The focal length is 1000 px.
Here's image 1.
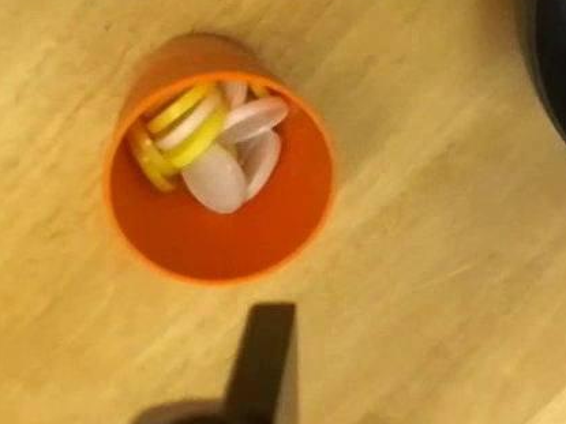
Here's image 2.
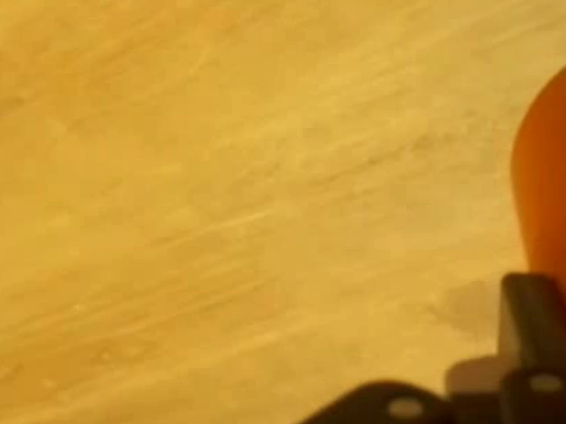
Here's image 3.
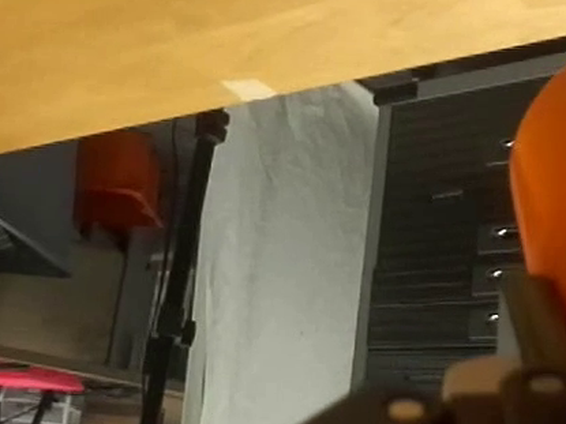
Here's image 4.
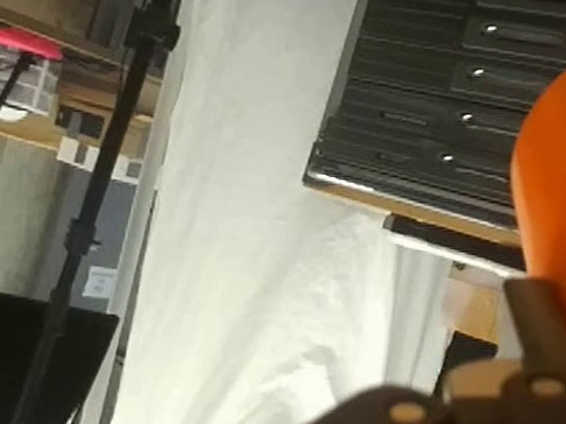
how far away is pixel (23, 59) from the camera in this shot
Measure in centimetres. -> That's 261.0 centimeters.
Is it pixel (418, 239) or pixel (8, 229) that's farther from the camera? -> Pixel (8, 229) is farther.
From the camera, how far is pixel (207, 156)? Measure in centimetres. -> That's 191.6 centimeters.
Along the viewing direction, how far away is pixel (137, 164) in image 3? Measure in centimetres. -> Close to 281.9 centimeters.
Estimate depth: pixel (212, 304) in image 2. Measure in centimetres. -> I'd estimate 41.9 centimeters.
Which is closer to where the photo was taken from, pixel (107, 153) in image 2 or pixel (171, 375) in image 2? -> Pixel (107, 153) in image 2.
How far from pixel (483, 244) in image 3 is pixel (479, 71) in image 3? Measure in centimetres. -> roughly 34.5 centimeters
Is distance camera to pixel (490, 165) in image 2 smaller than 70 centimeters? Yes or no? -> yes
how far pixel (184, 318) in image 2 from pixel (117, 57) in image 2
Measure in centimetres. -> roughly 14.2 centimeters
